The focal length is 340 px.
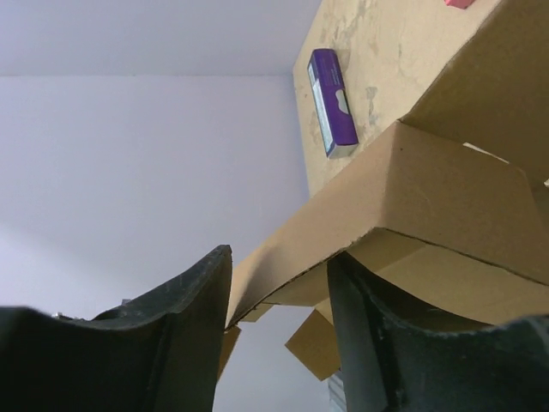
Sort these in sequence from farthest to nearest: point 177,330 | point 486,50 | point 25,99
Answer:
point 25,99
point 486,50
point 177,330

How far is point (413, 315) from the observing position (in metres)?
0.073

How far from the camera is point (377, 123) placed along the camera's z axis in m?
0.475

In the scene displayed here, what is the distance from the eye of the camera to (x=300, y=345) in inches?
10.67

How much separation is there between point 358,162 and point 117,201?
736 mm

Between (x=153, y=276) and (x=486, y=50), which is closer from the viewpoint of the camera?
(x=486, y=50)

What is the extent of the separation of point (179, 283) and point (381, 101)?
0.435 metres

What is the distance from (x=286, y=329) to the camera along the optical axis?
0.783 m

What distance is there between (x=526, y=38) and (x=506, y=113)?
2.8 cm

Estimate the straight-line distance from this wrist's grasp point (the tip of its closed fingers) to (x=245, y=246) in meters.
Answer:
0.652

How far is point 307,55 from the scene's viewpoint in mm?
734

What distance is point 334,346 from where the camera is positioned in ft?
0.898

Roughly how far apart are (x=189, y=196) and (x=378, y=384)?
75.3cm

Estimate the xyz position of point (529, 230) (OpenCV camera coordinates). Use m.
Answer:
(0.081, 0.006, 0.108)

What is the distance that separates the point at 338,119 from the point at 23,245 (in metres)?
0.682

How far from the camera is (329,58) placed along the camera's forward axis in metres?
0.579

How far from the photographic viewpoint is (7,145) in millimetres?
716

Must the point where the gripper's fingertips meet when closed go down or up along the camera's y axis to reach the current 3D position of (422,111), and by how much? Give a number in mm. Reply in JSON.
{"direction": "up", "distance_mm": 51}

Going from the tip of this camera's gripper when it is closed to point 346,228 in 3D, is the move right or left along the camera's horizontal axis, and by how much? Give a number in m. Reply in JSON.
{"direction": "right", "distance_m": 0.022}

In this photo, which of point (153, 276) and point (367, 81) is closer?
point (367, 81)

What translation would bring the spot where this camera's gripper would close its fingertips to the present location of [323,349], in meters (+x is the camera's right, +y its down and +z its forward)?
(0.036, 0.094, 0.123)

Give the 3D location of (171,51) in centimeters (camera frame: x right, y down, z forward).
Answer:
(-23.8, -34.8, 72.8)

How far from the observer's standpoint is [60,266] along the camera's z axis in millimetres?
702

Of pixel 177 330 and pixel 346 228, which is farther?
pixel 346 228

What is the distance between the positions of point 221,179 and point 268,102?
238 mm

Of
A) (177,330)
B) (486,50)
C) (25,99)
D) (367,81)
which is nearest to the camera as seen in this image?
(177,330)

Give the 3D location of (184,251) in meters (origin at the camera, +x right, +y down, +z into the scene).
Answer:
(-0.220, 0.092, 0.762)
